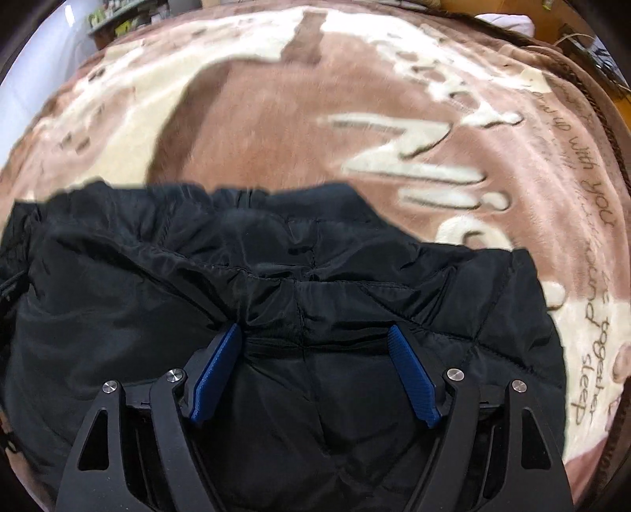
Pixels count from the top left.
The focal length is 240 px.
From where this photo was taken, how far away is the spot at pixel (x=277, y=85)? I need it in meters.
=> 0.226
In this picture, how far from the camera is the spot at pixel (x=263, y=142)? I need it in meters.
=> 0.203
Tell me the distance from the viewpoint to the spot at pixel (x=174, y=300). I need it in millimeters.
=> 128
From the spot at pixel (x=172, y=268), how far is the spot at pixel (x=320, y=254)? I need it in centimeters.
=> 8.3
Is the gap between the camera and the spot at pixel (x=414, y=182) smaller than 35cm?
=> yes
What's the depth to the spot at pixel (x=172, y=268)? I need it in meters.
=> 0.121
